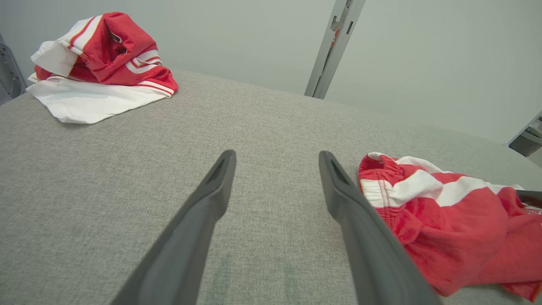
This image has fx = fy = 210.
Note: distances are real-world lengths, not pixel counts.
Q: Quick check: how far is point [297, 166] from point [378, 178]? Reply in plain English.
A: Between point [297, 166] and point [378, 178], the distance is 3.6 in.
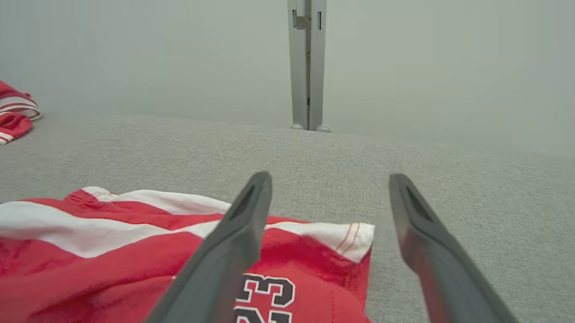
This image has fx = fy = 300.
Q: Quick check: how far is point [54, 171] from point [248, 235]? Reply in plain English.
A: Between point [54, 171] and point [248, 235], the distance is 14.8 in.
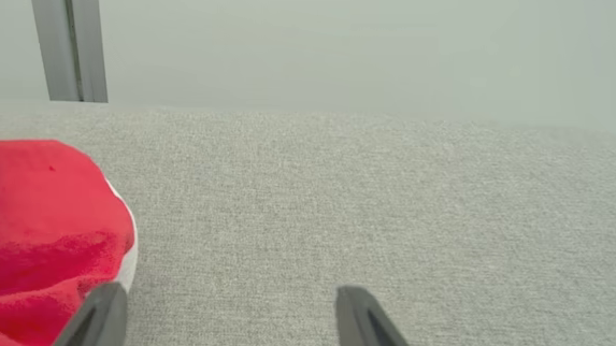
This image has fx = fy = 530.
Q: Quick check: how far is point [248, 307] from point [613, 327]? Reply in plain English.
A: Between point [248, 307] and point [613, 327], the distance is 6.0 in.
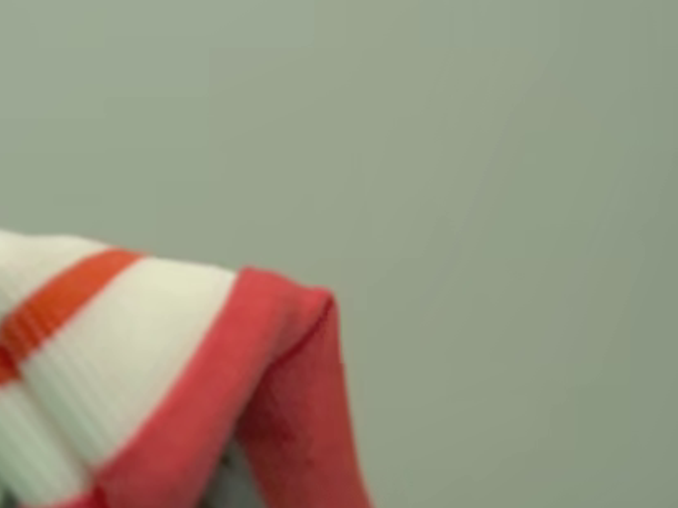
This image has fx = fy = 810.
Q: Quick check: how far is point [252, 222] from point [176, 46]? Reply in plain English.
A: Between point [252, 222] and point [176, 46], the distance is 4.8 in.
